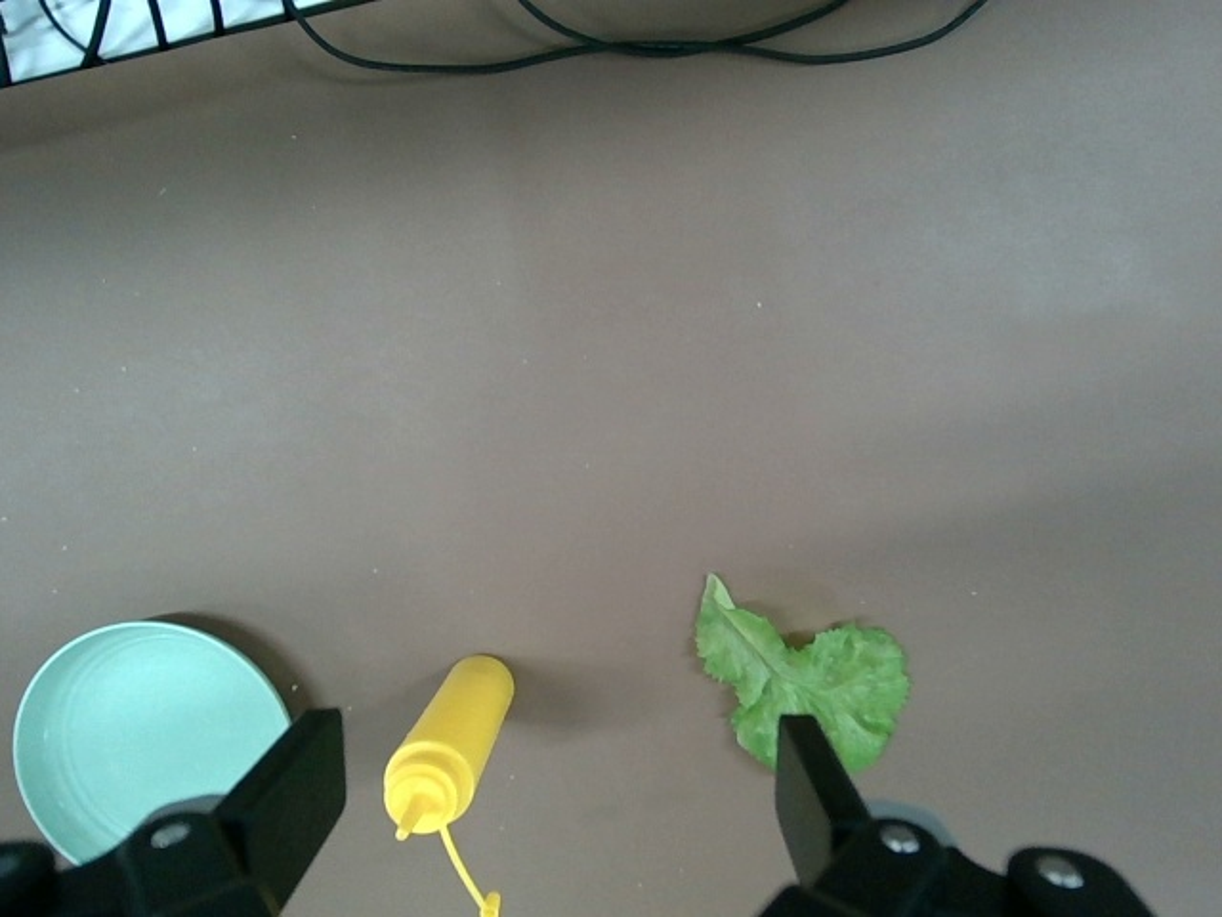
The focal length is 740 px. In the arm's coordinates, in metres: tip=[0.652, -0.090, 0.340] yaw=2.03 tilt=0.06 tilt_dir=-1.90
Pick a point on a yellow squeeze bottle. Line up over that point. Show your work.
Yellow squeeze bottle: at (434, 772)
Going straight down, the gripper lands at: (616, 512)
Error right in the picture: about -0.091 m
Error up in the picture: about -0.114 m
Picture right, in the arm's axes = (cos(yaw), sin(yaw)) = (cos(2.03), sin(2.03)) = (-0.443, 0.896)
Picture up, in the arm's axes = (-sin(yaw), cos(yaw)) = (-0.896, -0.443)
Move = error right * picture right + error up * picture up = -0.091 * (-0.443, 0.896) + (-0.114) * (-0.896, -0.443) = (0.142, -0.031) m
Target = tip + move = (0.652, -0.090) + (0.142, -0.031) = (0.794, -0.121) m
Length of the move = sqrt(0.142^2 + (-0.031)^2) = 0.145 m
Lined up already (within 0.02 m)? 0.145 >= 0.02, so no
